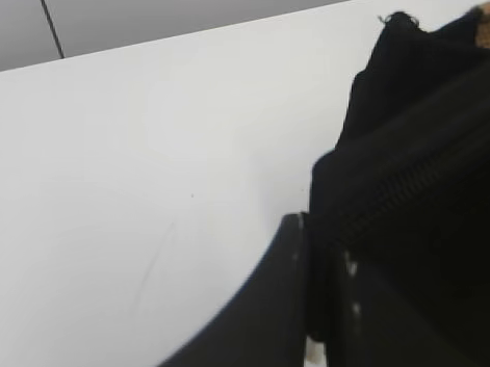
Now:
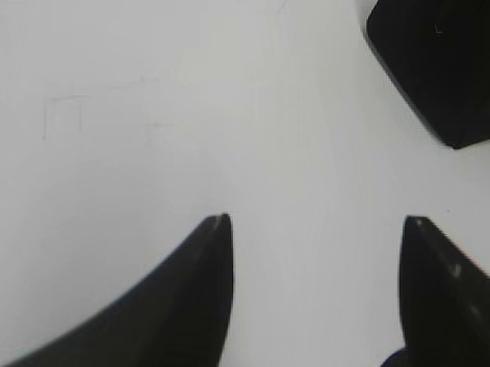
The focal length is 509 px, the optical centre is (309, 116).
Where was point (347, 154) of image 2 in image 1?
out of view
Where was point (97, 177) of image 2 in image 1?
out of view
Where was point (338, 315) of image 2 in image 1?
out of view
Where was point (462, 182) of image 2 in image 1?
out of view
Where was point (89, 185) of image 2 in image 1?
out of view
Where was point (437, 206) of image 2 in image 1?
out of view
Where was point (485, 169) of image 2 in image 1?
out of view
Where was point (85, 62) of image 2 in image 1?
out of view
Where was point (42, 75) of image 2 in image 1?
out of view
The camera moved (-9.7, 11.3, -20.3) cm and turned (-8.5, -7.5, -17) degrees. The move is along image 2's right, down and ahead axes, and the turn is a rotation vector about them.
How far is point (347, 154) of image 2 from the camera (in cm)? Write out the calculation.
In image 1: out of view, so can't triangulate
Estimated depth ~ 40.7 cm
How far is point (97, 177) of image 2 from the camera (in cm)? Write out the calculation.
In image 1: out of view, so can't triangulate
Estimated depth ~ 36.0 cm
